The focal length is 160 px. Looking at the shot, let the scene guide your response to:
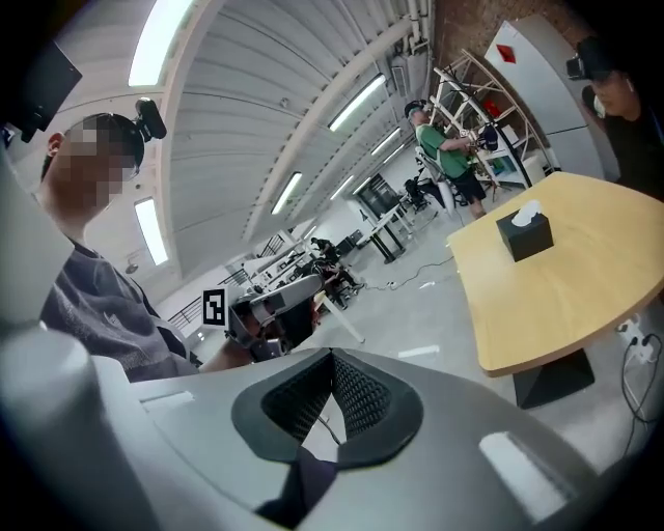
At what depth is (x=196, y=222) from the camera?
206.3 centimetres

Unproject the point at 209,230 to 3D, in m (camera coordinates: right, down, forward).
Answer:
(-2.346, -0.747, 2.495)

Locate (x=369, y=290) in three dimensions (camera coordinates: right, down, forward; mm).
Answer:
(662, 373, 2738)

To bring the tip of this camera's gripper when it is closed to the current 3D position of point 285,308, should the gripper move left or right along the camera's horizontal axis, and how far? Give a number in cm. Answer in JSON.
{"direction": "left", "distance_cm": 5.6}

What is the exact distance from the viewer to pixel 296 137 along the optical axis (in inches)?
81.11

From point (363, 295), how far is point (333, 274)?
0.706 meters

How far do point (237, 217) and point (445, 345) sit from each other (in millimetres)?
3818

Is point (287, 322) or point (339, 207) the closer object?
point (287, 322)

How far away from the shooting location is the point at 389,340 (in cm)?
140.3

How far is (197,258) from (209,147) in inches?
95.51

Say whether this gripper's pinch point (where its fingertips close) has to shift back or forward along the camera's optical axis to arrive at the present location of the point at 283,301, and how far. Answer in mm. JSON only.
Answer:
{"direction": "forward", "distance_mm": 98}

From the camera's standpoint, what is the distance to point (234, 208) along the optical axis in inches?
104.29

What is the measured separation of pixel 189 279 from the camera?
2711 mm

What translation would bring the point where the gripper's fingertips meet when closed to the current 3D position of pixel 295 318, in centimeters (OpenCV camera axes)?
(-5.2, 2.4, 13.3)

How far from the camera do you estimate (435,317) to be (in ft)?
3.936

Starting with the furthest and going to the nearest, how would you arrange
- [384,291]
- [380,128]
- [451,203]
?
[380,128]
[384,291]
[451,203]

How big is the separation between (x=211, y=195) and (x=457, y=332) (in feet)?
10.857

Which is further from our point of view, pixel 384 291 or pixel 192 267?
pixel 192 267

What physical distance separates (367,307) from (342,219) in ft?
11.101

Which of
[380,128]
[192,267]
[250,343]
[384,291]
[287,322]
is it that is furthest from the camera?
[380,128]

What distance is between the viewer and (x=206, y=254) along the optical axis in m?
2.985

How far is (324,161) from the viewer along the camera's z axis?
11.471ft

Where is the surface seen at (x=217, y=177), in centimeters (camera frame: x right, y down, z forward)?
(-162.2, -130.0, 173.5)

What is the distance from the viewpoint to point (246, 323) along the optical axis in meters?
0.193

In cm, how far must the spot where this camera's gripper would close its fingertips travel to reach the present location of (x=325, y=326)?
293.2

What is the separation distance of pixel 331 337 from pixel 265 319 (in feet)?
7.589

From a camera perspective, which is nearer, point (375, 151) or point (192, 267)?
point (192, 267)
